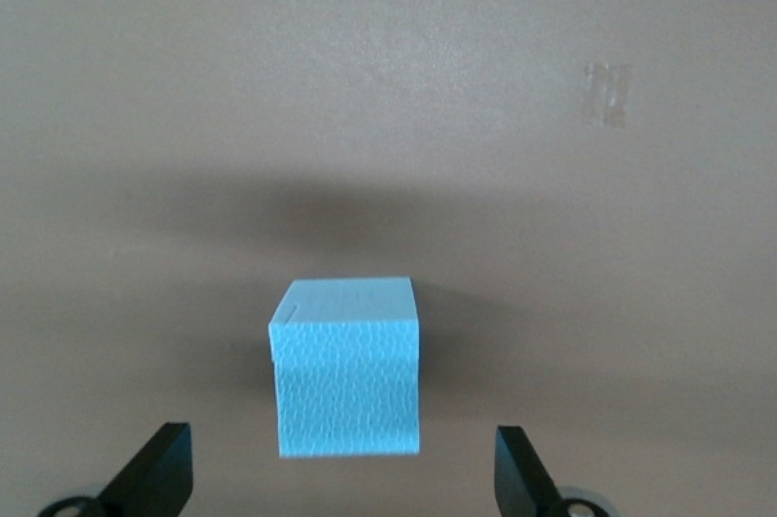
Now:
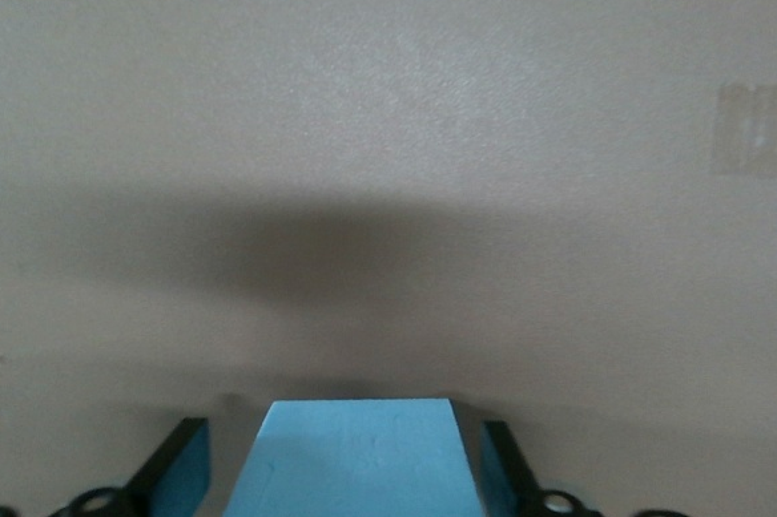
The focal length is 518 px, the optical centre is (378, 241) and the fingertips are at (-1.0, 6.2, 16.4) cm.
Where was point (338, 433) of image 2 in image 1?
[336, 293]
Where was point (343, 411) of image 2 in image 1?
[340, 283]
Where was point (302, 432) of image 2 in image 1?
[313, 294]
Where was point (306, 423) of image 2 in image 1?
[315, 290]
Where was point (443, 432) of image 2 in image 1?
[402, 291]
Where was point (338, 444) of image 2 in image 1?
[336, 299]
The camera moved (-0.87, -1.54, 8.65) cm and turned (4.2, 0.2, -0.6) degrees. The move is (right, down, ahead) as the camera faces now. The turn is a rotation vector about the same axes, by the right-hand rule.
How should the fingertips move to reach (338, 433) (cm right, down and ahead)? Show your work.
In image 1: (336, 293)
Lens distortion: small
Corrected for the turn = (336, 293) rotated by (-4.2, -0.2, 0.6) degrees = (333, 331)
Disparity in y = 331 - 433 = -102 px
Pixels from centre = 331 - 241 = 90 px
Depth = (focal length × move down - pixels from centre × move ahead) / disparity = (518 × (-1.54) - 90 × 8.65) / (-102) = (-797.72 - 778.5) / (-102) = -1576.22 / (-102) = 15.5 cm
Right of the camera = (x - centre x) × depth / focal length = (338 - 378) × 15.5 / 518 = -1.2 cm
Down from the camera = (y - centre y) × depth / focal length = (433 - 241) × 15.5 / 518 = 5.7 cm
Offset = (right, down, depth) - fingertips = (-1.2, 5.7, 15.5) - (-1.0, 6.2, 16.4) = (-0.2, -0.5, -0.9) cm
Between the fingers? yes
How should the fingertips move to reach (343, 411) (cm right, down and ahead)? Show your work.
In image 1: (340, 283)
Lens distortion: small
Corrected for the turn = (340, 283) rotated by (-4.2, -0.2, 0.6) degrees = (337, 321)
Disparity in y = 321 - 411 = -90 px
Pixels from centre = 321 - 241 = 80 px
Depth = (focal length × move down - pixels from centre × move ahead) / disparity = (518 × (-1.54) - 80 × 8.65) / (-90) = (-797.72 - 692) / (-90) = -1489.72 / (-90) = 16.6 cm
Right of the camera = (x - centre x) × depth / focal length = (343 - 378) × 16.6 / 518 = -1.1 cm
Down from the camera = (y - centre y) × depth / focal length = (411 - 241) × 16.6 / 518 = 5.4 cm
Offset = (right, down, depth) - fingertips = (-1.1, 5.4, 16.6) - (-1.0, 6.2, 16.4) = (-0.1, -0.8, 0.2) cm
Between the fingers? yes
